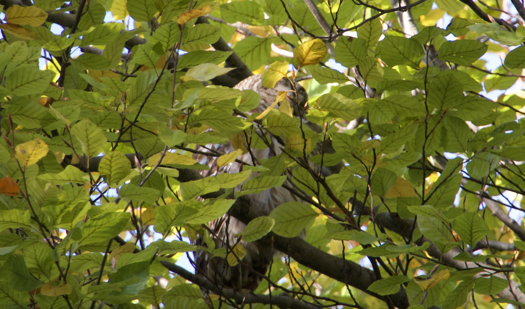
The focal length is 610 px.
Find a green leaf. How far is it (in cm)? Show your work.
Position in the image: (217, 120)
Endpoints: (190, 115), (246, 126)
Size in pixels = sqrt((246 - 190)^2 + (126 - 115)^2) = 57 px
Physical size ≈ 10.2 cm
Depth = focal length * physical size / size in pixels = 610 * 10.2 / 57 = 109.2 cm
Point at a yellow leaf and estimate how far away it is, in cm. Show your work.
Position in the image: (171, 159)
Endpoints: (148, 159), (196, 160)
Size in pixels = sqrt((196 - 148)^2 + (160 - 159)^2) = 48 px
Physical size ≈ 7.8 cm
Depth = focal length * physical size / size in pixels = 610 * 7.8 / 48 = 99.1 cm
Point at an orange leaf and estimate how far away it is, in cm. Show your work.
Position in the image: (192, 14)
Endpoints: (176, 20), (210, 7)
Size in pixels = sqrt((210 - 176)^2 + (20 - 7)^2) = 36 px
Physical size ≈ 5.9 cm
Depth = focal length * physical size / size in pixels = 610 * 5.9 / 36 = 100.0 cm
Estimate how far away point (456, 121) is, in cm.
129.3
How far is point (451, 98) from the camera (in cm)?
123.1
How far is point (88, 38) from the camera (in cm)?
120.0
